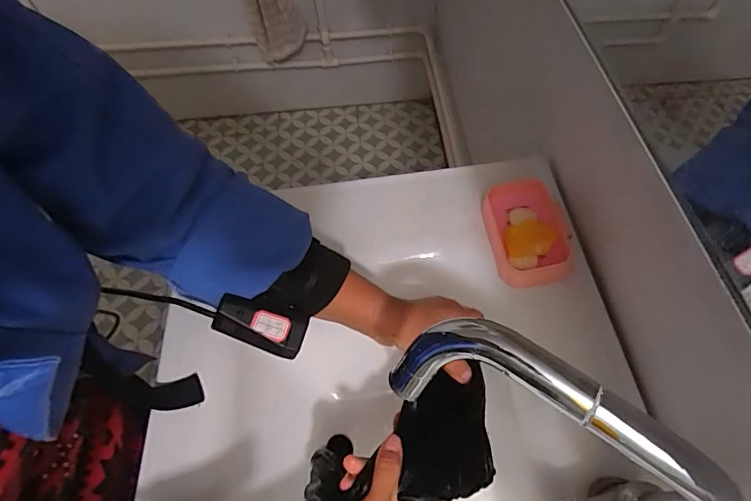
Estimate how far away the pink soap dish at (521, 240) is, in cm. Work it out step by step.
Opposite edges: (514, 180), (544, 285)
Physical size ≈ 13.0 cm
Size in pixels = √((544 - 514)² + (285 - 180)²) = 109 px
Focal length ≈ 450 px
Distance = focal length · physical size / size in pixels = 450 · 13.0 / 109 = 53.7 cm
